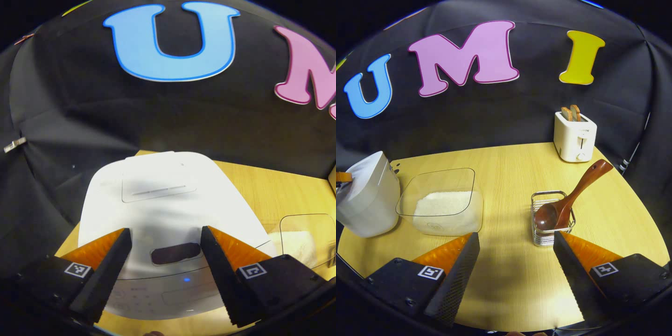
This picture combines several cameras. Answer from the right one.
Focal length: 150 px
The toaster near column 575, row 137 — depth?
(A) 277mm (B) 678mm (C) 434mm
(C) 434mm
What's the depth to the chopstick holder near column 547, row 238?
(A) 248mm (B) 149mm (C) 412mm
(A) 248mm
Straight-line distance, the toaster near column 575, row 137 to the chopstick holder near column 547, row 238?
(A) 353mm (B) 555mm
(A) 353mm
